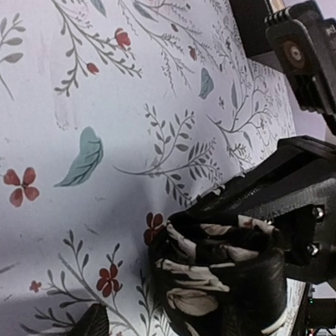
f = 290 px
[request] For a straight-on approach to the roll at [213, 272], what lateral and vertical repositioning does the gripper need first, in mm? Answer in JSON. Positive means left and up.
[reply] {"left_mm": -16, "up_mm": 18}
[request] Report the distance the roll at [213, 272] lies ahead of the fingertips along the gripper's heading. I need it in mm. Answer in JSON.
[reply] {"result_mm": 5}
